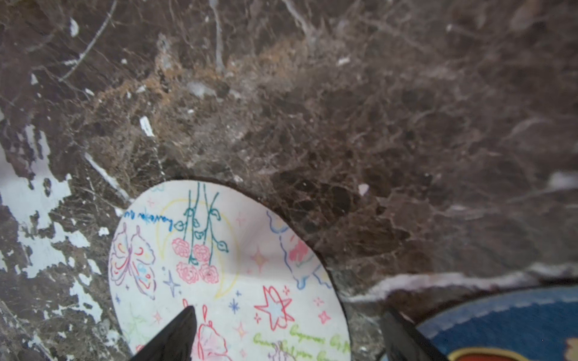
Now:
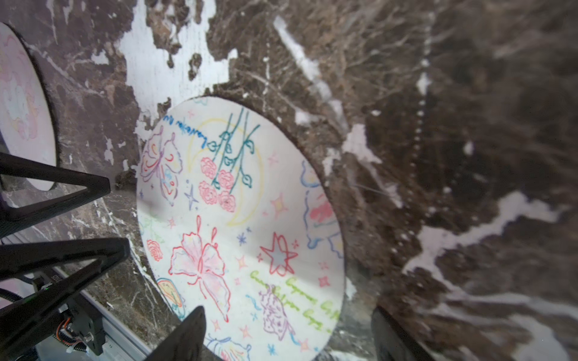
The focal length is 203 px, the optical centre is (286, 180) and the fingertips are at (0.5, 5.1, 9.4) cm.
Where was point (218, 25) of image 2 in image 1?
[54, 159]
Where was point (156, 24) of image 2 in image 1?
[14, 160]
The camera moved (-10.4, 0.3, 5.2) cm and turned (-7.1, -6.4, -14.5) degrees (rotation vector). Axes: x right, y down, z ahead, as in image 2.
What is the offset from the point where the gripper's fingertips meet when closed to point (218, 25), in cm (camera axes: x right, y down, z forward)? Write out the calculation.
Match in image 1: (54, 159)
Lens distortion: small
Without the rotation = (54, 159) rotated by (7.1, 6.4, 14.5) degrees = (108, 86)
Disparity in x = 108 − 218 = -110 px
Pixels from centre = 108 − 286 = -178 px
Depth = (focal length × move right − pixels from centre × move ahead) ÷ disparity = (203 × (-10.4) − (-178) × 5.2) ÷ (-110) = (-2111.2 − (-925.6)) ÷ (-110) = -1185.6 ÷ (-110) = 10.8 cm
Right of the camera ≈ -3.6 cm
Down from the camera ≈ -7.8 cm
From the fingertips = (right, down, depth) − fingertips = (-3.6, -7.8, 10.8) − (0.5, 5.1, 9.4) = (-4.1, -12.9, 1.4) cm
If I closed now, would that point be between the fingertips? no
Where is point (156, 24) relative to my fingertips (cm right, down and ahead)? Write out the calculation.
Match in image 1: (14, 160)
Lens distortion: small
Without the rotation = (14, 160) rotated by (7.1, 6.4, 14.5) degrees = (76, 79)
Disparity in x = 76 − 156 = -80 px
Pixels from centre = 76 − 286 = -210 px
Depth = (focal length × move right − pixels from centre × move ahead) ÷ disparity = (203 × (-10.4) − (-210) × 5.2) ÷ (-80) = (-2111.2 − (-1092)) ÷ (-80) = -1019.2 ÷ (-80) = 12.7 cm
Right of the camera ≈ -8.1 cm
Down from the camera ≈ -9.1 cm
From the fingertips = (right, down, depth) − fingertips = (-8.1, -9.1, 12.7) − (0.5, 5.1, 9.4) = (-8.6, -14.2, 3.3) cm
If I closed now, would that point be between the fingertips? no
